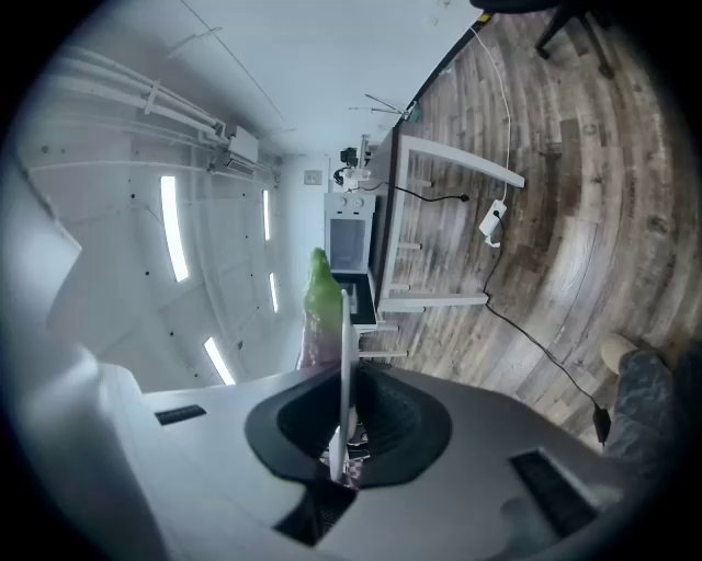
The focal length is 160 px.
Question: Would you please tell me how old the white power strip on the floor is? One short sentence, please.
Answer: I can't tell its age from the photo.

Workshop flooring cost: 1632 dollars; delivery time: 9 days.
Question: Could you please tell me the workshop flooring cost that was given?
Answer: 1632 dollars

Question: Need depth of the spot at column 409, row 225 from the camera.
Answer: About 6.9 feet.

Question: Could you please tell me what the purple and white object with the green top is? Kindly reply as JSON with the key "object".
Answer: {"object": "eggplant"}

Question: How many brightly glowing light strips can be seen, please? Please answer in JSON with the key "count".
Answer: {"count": 4}

